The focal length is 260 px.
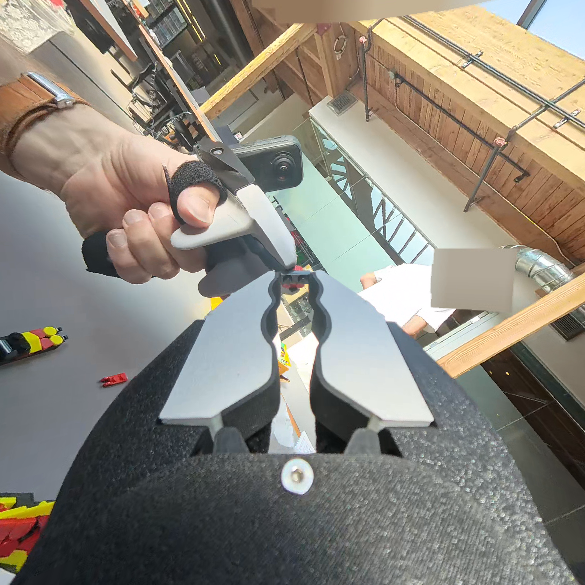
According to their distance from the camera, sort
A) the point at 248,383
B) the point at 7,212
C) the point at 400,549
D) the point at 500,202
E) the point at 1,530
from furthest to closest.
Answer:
the point at 500,202 → the point at 7,212 → the point at 1,530 → the point at 248,383 → the point at 400,549

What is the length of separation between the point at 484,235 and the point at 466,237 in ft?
0.68

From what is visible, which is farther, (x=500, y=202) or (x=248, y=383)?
(x=500, y=202)

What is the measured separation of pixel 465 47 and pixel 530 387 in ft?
13.59

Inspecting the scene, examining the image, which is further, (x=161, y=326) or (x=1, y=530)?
(x=161, y=326)

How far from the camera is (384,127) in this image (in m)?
4.54

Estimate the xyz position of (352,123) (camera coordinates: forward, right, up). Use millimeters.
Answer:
(4788, 1092, 3079)

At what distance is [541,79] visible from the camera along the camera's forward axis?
2566 millimetres

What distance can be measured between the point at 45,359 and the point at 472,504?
0.27 m

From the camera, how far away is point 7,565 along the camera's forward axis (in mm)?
128

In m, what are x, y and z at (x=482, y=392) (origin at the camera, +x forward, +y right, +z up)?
(3.248, 2.388, -1.264)

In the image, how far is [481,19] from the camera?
294.3 cm

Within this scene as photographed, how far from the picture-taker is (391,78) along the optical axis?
413.2 cm

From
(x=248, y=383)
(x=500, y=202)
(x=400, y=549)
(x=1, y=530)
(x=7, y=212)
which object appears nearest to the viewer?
(x=400, y=549)

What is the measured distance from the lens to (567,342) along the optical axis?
3010 mm

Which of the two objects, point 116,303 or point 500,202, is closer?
point 116,303

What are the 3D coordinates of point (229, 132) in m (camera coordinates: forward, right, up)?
(3.928, -0.933, 2.374)

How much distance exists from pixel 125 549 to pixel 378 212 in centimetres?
467.1

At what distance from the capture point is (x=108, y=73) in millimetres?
3719

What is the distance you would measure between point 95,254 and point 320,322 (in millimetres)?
168

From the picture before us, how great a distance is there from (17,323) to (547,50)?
4.41 m

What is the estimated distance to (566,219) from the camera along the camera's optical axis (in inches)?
116.00

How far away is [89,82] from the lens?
9.468ft
